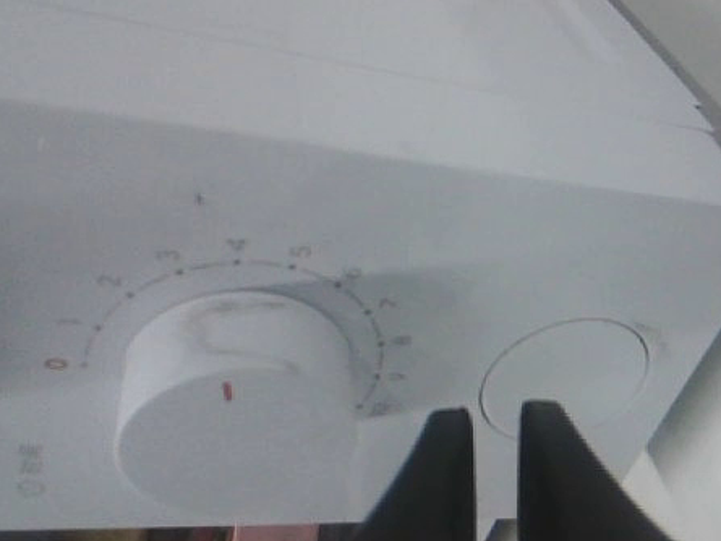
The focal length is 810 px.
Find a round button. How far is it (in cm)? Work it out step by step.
Location: (567, 374)
Endpoints: (483, 417), (643, 343)
Apparent size = sqrt((643 - 483)^2 + (417 - 343)^2) = 176 px
Actual size: about 3.5 cm
Distance = focal length * actual size / apparent size = 810 * 3.5 / 176 = 16.1 cm
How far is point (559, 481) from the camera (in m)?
0.094
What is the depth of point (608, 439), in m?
0.177
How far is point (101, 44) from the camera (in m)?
0.118
